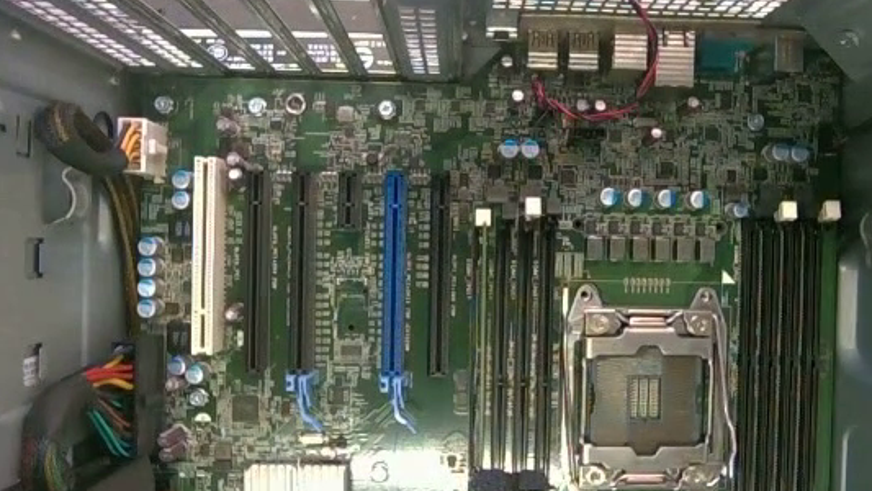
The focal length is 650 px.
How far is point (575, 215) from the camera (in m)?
0.301
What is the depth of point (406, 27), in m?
0.222
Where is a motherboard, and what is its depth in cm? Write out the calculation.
Position in the image: (416, 285)
Edge pixels: (163, 333), (832, 318)
Size in pixels = √((832 − 163)² + (333 − 318)²) = 669 px
Real size ≈ 31.2 cm
Depth = focal length × real size / size in pixels = 650 × 31.2 / 669 = 30.3 cm
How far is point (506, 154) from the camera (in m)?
0.291
